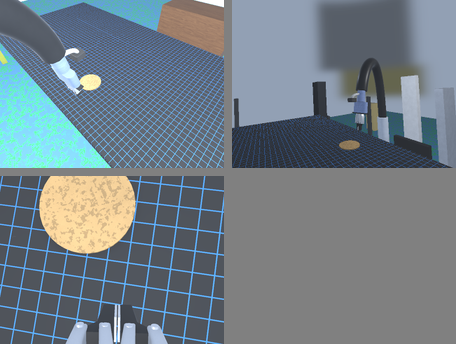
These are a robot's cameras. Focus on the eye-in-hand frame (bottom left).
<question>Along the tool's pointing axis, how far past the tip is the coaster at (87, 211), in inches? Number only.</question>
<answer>2.3</answer>
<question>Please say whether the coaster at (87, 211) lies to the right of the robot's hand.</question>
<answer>No.</answer>
